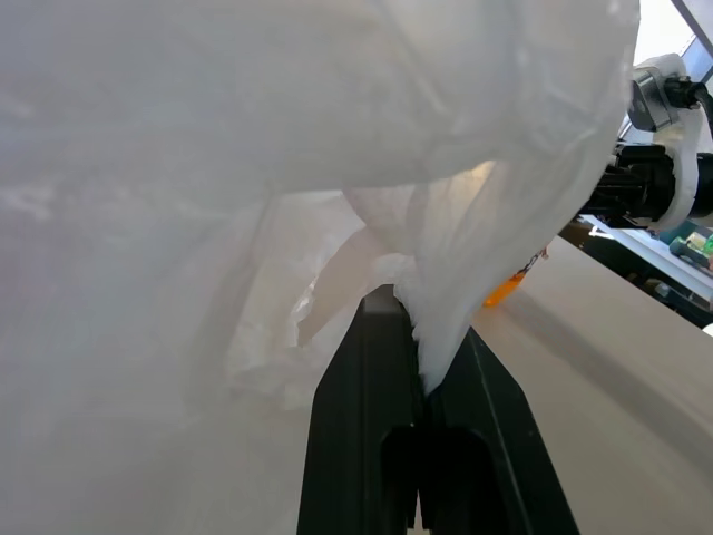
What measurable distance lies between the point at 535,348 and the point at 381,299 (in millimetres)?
296

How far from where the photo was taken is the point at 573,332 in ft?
1.278

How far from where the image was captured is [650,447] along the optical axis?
285 mm

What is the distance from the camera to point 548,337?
360 millimetres

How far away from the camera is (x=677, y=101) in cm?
29.2

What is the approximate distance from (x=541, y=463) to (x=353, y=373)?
0.088ft

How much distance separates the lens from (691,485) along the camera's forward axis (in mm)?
268

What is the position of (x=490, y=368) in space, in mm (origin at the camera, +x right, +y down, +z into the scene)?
(19, 14, 64)

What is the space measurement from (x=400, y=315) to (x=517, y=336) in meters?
0.294

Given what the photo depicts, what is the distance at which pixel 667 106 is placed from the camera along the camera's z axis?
296 mm

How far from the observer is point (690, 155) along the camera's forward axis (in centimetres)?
29.1

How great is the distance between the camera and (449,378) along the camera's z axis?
0.062m

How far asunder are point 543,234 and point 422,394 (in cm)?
3.8

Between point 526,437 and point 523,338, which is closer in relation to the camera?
point 526,437

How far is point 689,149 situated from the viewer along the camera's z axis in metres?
0.292

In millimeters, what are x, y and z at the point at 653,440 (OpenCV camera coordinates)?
(200, 116, 293)

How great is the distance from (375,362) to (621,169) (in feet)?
0.990

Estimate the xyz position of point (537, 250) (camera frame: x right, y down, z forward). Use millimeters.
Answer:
(33, -4, 79)
